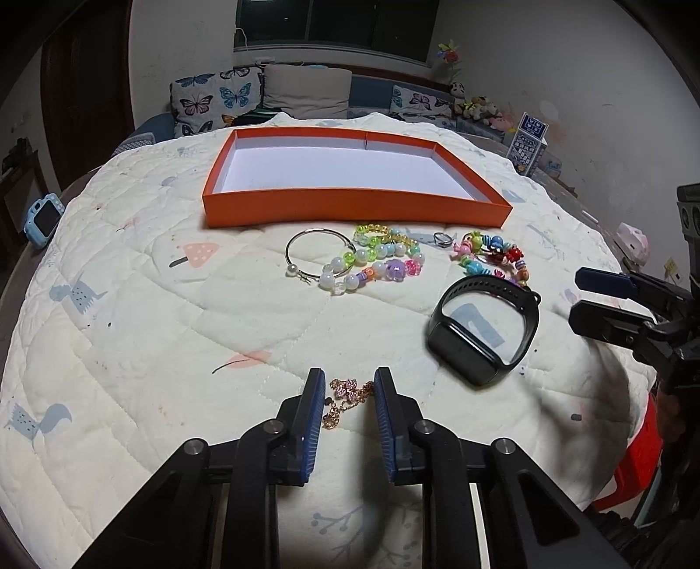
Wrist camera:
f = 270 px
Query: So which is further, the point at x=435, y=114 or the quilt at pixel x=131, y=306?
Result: point at x=435, y=114
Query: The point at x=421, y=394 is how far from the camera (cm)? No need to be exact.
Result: 13
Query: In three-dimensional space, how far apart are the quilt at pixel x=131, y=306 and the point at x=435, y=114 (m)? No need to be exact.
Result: 2.38
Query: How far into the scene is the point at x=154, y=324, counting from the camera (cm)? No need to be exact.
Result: 13
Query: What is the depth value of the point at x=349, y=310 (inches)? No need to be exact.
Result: 6
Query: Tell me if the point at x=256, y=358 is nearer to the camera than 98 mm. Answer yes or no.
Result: No.
